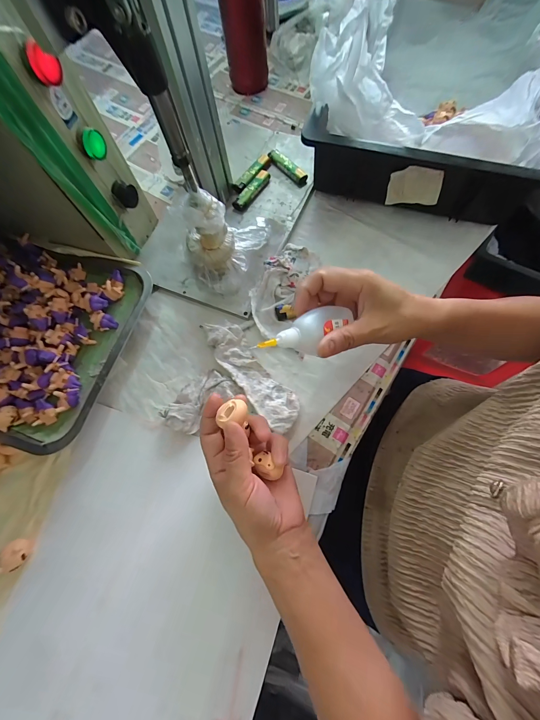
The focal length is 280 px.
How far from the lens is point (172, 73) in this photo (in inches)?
10.98

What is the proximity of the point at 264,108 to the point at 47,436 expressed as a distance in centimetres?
64.6

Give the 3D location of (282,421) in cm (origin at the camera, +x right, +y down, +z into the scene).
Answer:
(1.5, 7.2, 32.6)

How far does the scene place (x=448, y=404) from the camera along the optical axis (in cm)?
38.3

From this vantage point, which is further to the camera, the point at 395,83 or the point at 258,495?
the point at 395,83

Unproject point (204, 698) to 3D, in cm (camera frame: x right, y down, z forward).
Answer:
(-6.1, 31.6, 26.1)

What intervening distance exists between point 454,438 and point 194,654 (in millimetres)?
344

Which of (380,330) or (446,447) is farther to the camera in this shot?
(446,447)

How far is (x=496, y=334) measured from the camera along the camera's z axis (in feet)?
0.957

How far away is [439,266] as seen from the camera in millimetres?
381

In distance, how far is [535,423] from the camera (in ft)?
0.730

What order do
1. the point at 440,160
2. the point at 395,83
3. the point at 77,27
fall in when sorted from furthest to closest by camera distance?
1. the point at 395,83
2. the point at 440,160
3. the point at 77,27

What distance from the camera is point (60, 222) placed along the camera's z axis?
1.297 ft

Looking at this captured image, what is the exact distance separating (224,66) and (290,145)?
28.8cm

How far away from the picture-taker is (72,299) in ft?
1.227

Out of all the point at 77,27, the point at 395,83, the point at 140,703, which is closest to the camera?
the point at 77,27

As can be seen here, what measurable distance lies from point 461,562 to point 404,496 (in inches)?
4.24

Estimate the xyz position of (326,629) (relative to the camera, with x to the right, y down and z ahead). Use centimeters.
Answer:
(4.8, 22.7, 23.5)

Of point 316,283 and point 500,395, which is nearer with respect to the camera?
point 316,283

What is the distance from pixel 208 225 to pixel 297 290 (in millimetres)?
140

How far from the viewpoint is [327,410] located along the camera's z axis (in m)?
0.343

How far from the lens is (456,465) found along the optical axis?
300 mm

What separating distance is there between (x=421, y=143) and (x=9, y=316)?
1.851 feet
